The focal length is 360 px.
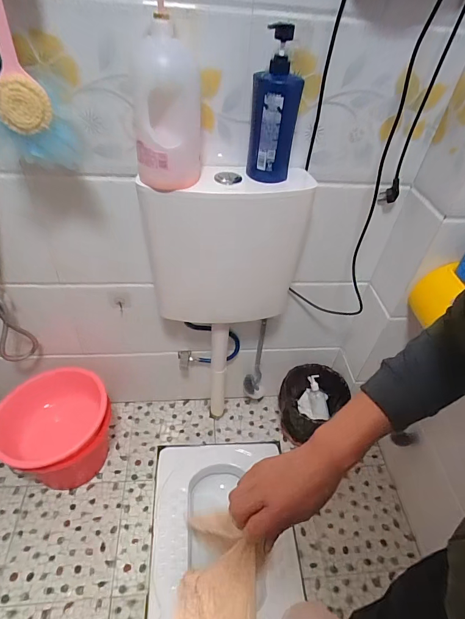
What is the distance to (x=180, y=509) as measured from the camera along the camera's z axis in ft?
3.774

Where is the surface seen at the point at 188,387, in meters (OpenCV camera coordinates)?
(-0.163, 0.287, 1.343)

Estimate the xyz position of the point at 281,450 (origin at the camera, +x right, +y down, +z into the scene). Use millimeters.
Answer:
(176, 514, 1322)

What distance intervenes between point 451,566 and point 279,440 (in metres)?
0.940

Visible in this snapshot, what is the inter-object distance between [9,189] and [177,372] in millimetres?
745

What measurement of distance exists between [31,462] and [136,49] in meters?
0.958

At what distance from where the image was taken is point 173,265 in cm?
84.2

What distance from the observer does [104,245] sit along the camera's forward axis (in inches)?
36.66

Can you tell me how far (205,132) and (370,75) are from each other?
1.182ft

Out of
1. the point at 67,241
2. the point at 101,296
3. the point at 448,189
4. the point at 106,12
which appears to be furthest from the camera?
the point at 101,296

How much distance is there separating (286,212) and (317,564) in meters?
1.002

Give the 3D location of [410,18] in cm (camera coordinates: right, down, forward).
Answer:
(36.1, -59.0, 73.6)

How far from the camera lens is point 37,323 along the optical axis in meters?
1.057

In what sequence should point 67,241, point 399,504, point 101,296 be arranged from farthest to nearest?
point 399,504 → point 101,296 → point 67,241

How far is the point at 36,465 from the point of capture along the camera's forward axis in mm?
928

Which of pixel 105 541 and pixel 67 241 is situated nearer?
pixel 67 241

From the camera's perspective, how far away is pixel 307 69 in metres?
0.697

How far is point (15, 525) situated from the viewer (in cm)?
106.6

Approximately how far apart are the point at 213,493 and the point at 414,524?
2.120 ft

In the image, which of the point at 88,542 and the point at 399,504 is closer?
the point at 88,542

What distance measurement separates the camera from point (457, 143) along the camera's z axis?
74.6 cm

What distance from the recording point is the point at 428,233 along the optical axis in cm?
100.3

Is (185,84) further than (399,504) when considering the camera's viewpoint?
No
